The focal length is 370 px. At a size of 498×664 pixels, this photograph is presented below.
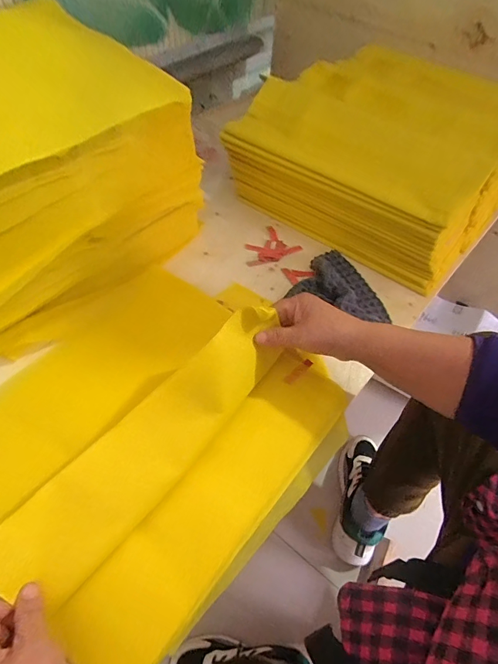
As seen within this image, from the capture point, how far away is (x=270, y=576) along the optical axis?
651 millimetres

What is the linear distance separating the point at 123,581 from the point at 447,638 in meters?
0.262

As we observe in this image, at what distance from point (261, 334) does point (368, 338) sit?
0.114m

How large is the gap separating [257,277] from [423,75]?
470 millimetres

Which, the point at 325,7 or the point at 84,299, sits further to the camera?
the point at 325,7

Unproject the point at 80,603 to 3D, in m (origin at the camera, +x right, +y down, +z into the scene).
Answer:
(-0.143, 0.232, 0.290)

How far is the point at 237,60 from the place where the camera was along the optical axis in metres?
0.992

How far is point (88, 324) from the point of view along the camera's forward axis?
0.480 metres

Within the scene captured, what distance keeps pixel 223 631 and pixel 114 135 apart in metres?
0.755

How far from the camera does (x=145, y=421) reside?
0.358 meters

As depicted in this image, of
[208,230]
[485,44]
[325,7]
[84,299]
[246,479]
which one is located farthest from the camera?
[325,7]

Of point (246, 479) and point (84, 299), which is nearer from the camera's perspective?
point (246, 479)

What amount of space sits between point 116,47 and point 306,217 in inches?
12.28

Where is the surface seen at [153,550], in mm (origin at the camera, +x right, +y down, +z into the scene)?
(-90, 208, 326)

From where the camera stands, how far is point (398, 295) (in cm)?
54.7

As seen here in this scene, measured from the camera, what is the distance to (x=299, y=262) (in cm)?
58.3

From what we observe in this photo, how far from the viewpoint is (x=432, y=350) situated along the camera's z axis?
350mm

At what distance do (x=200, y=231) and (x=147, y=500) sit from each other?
0.417 m

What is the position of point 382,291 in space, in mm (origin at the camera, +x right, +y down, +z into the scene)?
(200, -56, 548)

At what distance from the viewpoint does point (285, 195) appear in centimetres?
60.5

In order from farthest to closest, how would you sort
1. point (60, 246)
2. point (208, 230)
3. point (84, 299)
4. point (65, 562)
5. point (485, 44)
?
point (485, 44), point (208, 230), point (84, 299), point (60, 246), point (65, 562)

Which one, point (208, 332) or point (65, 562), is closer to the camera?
point (65, 562)

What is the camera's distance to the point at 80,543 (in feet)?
1.021
